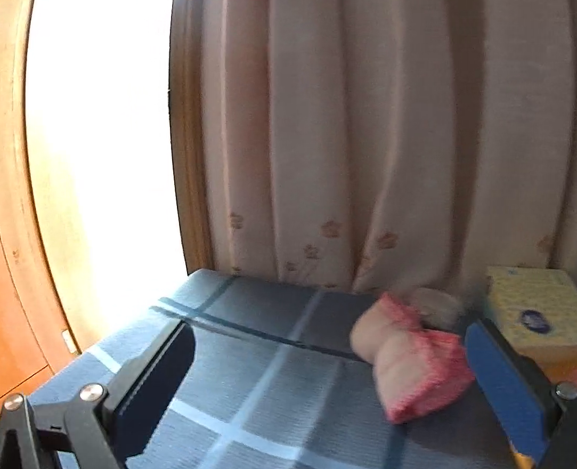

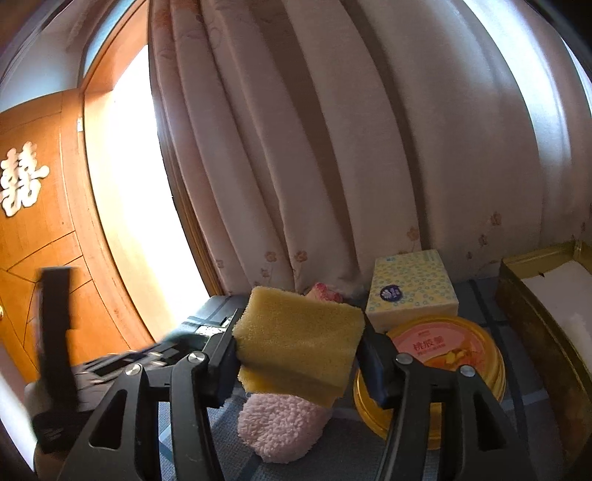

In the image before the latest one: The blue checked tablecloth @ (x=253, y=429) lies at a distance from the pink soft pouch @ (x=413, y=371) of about 110 millimeters.
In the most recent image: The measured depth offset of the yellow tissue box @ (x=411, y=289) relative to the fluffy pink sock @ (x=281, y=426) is 77 millimeters.
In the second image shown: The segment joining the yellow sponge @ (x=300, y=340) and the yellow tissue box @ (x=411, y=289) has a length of 157 millimeters.
